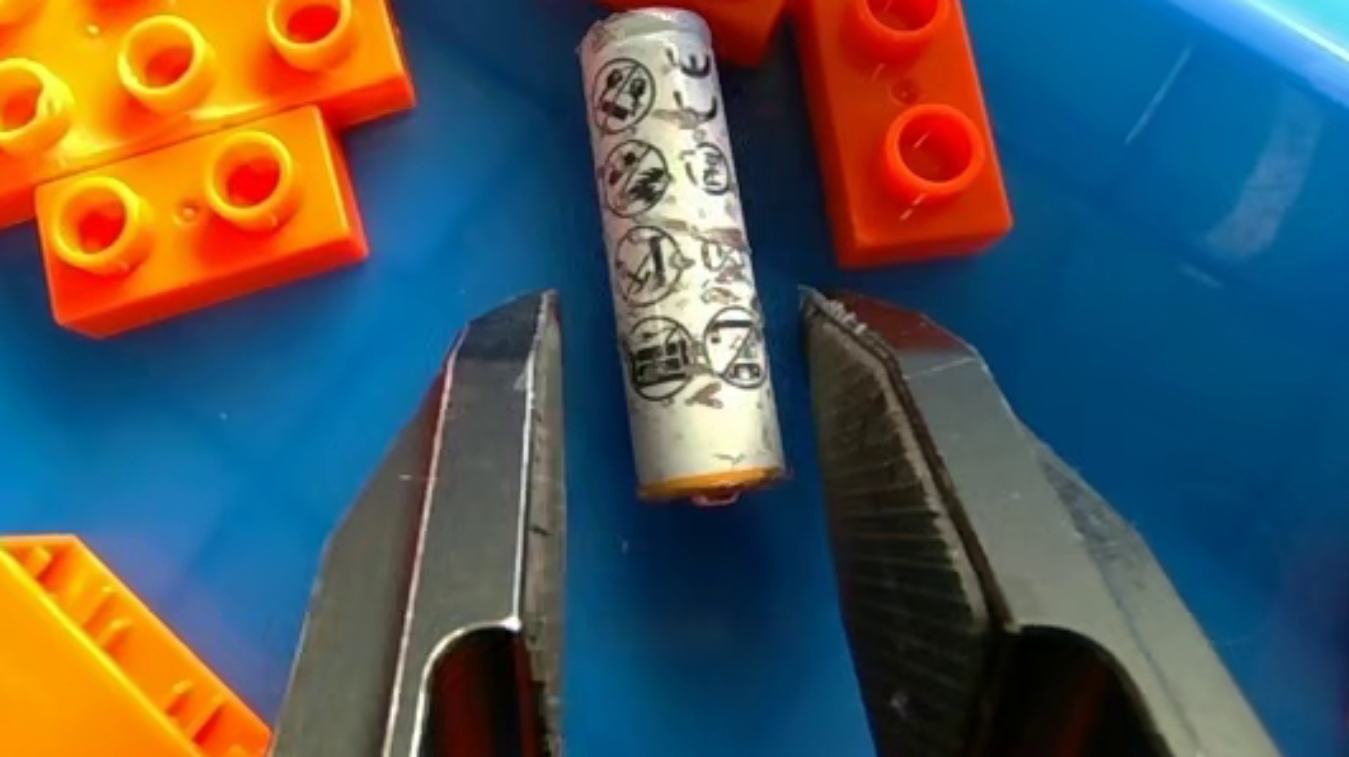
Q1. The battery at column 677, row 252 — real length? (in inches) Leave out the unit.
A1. 2.0

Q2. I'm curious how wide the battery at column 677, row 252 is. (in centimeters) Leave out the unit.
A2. 1.4

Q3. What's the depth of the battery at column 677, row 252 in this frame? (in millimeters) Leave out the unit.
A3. 100

